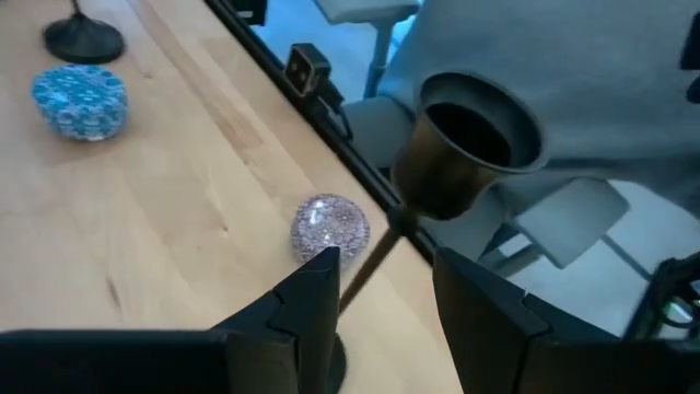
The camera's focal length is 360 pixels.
- distance camera the grey sleeve at (592, 66)
Roughly is fine. Write numbers in words.
- fifty-two centimetres
- camera to point (404, 344) distance pls
Roughly is fine. Write numbers in words.
- twenty-nine centimetres
- From the camera, how far is point (454, 53)? Roughly is fine. Write numbers in words.
- sixty-three centimetres
